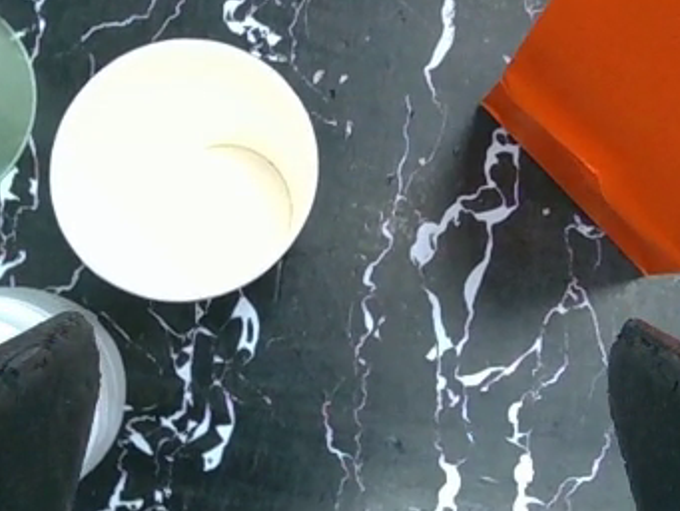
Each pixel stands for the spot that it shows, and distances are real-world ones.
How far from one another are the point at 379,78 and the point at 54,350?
293 millimetres

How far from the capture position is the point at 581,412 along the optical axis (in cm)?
38.8

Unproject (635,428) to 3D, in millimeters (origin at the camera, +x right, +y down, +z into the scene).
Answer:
(47, 27, 135)

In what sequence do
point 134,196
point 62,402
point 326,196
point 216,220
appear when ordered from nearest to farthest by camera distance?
1. point 62,402
2. point 134,196
3. point 216,220
4. point 326,196

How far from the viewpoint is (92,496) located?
0.386 m

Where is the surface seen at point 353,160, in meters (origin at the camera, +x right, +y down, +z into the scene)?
(0.007, -0.044, 0.398)

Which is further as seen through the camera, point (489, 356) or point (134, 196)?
point (489, 356)

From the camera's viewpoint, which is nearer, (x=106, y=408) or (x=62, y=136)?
(x=62, y=136)

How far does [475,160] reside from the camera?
0.398 meters

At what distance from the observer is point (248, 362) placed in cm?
39.1

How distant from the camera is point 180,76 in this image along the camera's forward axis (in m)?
0.309

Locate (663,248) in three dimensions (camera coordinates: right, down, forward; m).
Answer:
(0.132, -0.003, 0.349)

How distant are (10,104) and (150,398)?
142 mm

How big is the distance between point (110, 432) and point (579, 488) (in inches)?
8.17

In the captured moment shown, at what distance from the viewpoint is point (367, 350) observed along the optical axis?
1.283 ft

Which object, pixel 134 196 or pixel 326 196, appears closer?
pixel 134 196

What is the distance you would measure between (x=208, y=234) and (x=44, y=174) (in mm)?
88

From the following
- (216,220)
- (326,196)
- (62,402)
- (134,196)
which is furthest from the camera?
(326,196)

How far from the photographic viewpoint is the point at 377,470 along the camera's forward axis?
38.6 cm

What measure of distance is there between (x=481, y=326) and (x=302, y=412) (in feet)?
0.294

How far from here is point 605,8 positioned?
232 millimetres

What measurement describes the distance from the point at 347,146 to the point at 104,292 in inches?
5.09

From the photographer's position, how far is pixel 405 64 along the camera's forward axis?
402mm
